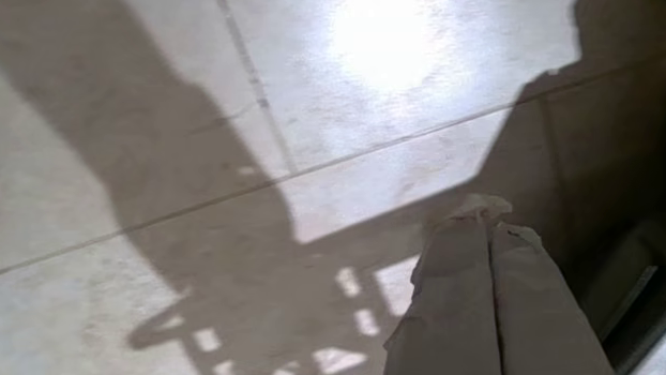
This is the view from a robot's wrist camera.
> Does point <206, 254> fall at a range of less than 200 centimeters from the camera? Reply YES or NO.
YES.
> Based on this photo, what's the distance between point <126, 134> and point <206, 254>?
approx 12.3 centimeters
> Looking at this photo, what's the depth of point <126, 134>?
About 59.9 centimeters.
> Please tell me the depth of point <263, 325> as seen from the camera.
Roughly 67.8 centimeters from the viewpoint.
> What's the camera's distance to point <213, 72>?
Approximately 57.8 centimeters.
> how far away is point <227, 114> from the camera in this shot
Approximately 59.2 centimeters.
